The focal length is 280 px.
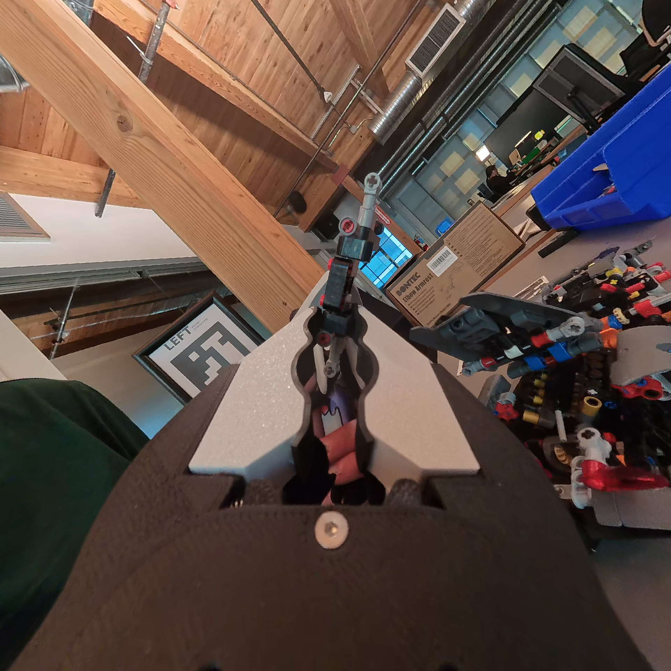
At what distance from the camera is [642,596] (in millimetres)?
110

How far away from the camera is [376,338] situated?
10.6 centimetres

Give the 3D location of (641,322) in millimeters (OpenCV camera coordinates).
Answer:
(212, -9, 196)

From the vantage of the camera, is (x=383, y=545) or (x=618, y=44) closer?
(x=383, y=545)

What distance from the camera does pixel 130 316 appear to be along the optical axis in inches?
134.87

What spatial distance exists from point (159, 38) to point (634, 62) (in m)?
4.520

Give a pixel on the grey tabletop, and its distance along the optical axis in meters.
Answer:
(617,581), 0.119 meters

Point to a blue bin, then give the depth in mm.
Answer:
[617, 174], 294 mm

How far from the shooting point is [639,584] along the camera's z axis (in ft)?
0.372

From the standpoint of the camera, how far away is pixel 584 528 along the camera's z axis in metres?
0.125

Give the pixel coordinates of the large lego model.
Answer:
[581,381]

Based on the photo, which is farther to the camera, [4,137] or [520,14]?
[520,14]

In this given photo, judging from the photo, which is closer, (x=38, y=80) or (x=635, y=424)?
(x=635, y=424)

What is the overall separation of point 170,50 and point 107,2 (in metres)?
0.392

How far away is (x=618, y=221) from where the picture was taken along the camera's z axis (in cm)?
35.9

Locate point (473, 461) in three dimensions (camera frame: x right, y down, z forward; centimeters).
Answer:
(3.2, 2.9, 6.5)

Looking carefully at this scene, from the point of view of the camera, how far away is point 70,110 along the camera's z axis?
0.729 m

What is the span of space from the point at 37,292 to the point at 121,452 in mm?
3207

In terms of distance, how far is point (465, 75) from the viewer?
483.2 centimetres

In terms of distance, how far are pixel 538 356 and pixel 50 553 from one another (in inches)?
15.58
